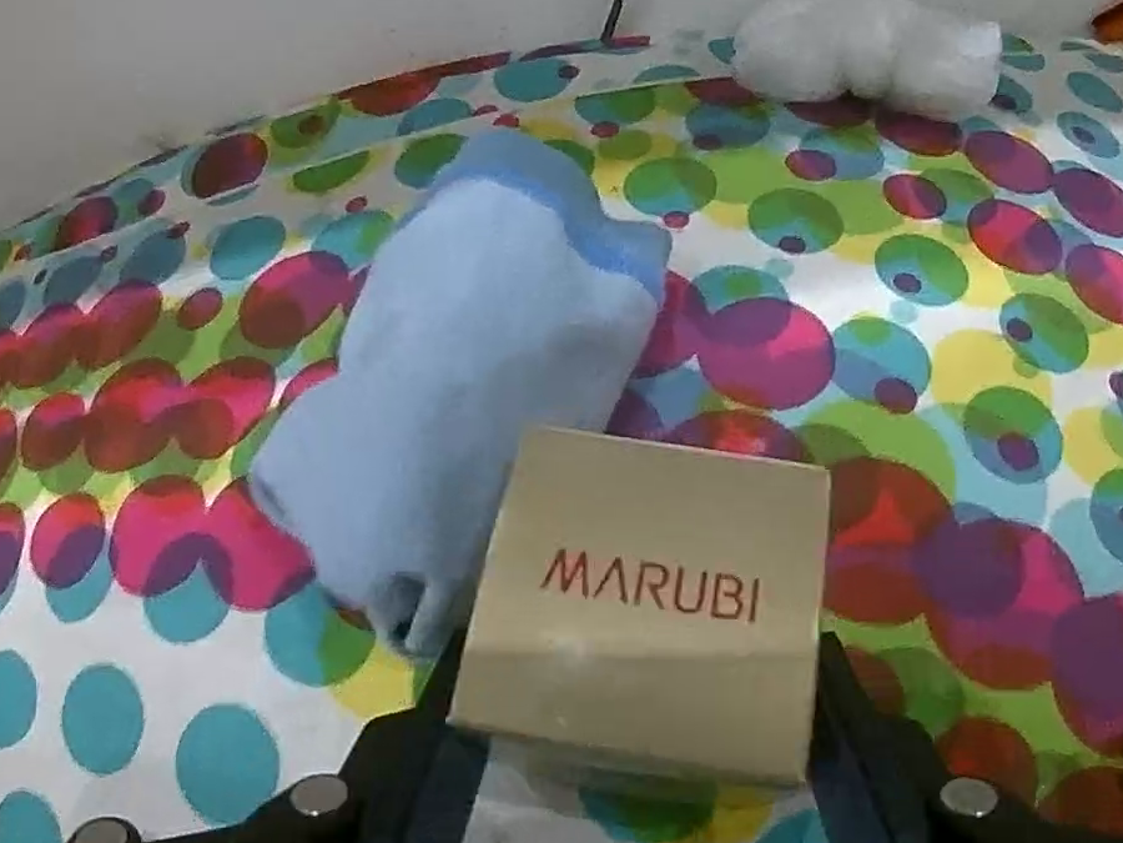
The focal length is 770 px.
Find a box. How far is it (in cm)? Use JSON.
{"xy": [644, 620], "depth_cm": 9.2}
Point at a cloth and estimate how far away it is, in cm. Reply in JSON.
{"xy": [505, 310], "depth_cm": 12.1}
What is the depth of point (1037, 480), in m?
0.15
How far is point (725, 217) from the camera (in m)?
0.19
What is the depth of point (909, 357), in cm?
16.5
